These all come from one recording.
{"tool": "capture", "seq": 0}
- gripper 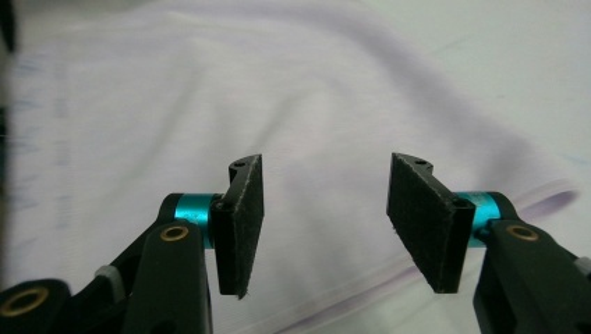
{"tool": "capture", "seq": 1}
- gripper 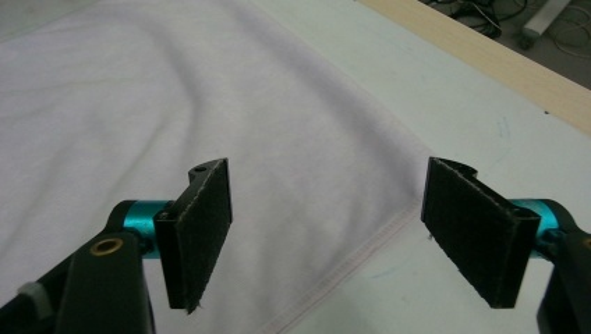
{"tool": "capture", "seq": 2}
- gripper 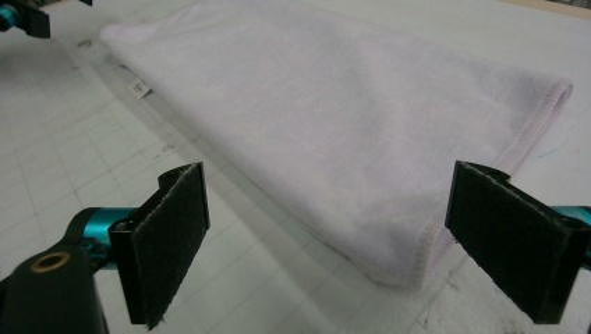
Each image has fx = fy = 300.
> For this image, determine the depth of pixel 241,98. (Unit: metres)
0.231 meters
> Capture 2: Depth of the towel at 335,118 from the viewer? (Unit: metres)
0.211 meters
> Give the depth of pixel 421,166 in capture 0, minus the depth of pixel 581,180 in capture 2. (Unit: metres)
-0.074 meters
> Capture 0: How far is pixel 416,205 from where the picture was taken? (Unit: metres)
0.087 meters
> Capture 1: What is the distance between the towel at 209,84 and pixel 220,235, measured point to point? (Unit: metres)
0.184 meters
